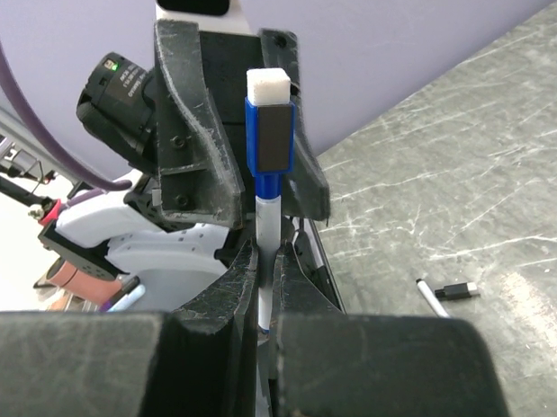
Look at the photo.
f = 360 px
camera depth of the black-ended pen at column 430, row 297: 376 millimetres
camera depth of the surface at column 216, row 188: 143 millimetres
camera depth of the surface at column 438, row 113: 547 millimetres
